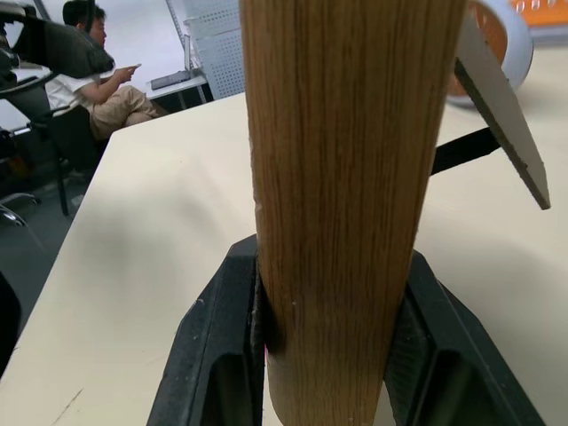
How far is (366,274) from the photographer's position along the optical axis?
0.202ft

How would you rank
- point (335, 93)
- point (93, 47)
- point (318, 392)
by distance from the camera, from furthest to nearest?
1. point (93, 47)
2. point (318, 392)
3. point (335, 93)

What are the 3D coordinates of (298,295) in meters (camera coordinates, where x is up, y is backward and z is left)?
(-0.015, -0.065, -0.003)

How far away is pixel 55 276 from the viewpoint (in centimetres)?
25.0

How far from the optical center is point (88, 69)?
0.672ft

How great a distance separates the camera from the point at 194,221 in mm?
270

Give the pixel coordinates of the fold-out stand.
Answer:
(501, 106)

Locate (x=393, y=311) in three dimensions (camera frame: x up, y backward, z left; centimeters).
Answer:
(-1.9, -6.6, -2.2)

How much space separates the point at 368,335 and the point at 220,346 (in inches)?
1.17

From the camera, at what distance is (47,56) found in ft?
0.698

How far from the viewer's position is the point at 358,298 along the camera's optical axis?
2.52 inches

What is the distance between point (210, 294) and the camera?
66 millimetres

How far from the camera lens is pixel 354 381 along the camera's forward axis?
7.7 cm

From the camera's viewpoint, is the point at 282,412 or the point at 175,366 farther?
the point at 282,412

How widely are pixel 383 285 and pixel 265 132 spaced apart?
0.112 feet

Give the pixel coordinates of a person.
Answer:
(99, 92)

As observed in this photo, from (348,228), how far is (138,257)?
21.8 cm

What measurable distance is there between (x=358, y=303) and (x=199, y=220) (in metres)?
0.218
